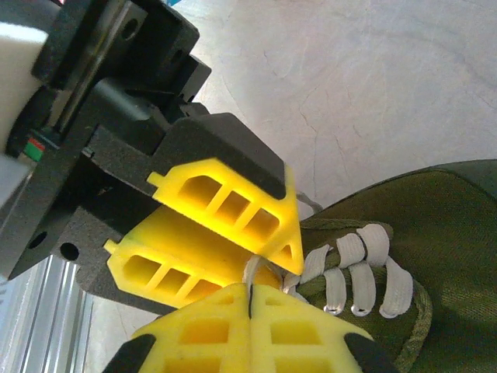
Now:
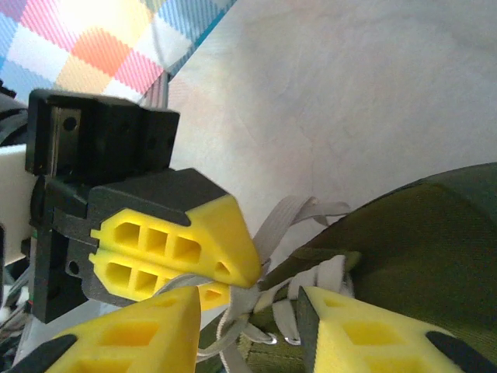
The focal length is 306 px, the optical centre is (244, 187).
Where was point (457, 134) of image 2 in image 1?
[469, 155]
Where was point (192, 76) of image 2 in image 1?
hidden
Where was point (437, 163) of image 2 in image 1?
hidden
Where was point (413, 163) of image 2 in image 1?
hidden
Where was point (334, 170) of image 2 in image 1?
[340, 165]
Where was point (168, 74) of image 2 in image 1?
hidden
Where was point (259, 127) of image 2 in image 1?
[252, 105]
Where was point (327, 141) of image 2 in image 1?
[333, 135]
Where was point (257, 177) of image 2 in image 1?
hidden
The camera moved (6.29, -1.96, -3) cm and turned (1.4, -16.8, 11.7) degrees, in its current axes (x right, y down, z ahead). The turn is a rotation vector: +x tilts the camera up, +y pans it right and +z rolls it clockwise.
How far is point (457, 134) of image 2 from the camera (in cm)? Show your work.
Same point in image 1: (469, 155)
Lens distortion: small
Without the rotation = (469, 155) rotated by (-1.4, 16.8, -11.7) degrees = (633, 82)
Disparity in x = 633 - 457 = 176 px
Pixels from centre = 633 - 244 = 389 px
Depth = (focal length · move right - pixels from centre · move ahead) / disparity = (306 · 6.29 - 389 · (-3)) / 176 = (1924.74 - (-1167)) / 176 = 3091.74 / 176 = 17.6 cm
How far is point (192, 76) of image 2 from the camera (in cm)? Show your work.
Same point in image 1: hidden, so can't triangulate
Depth ≈ 52.1 cm
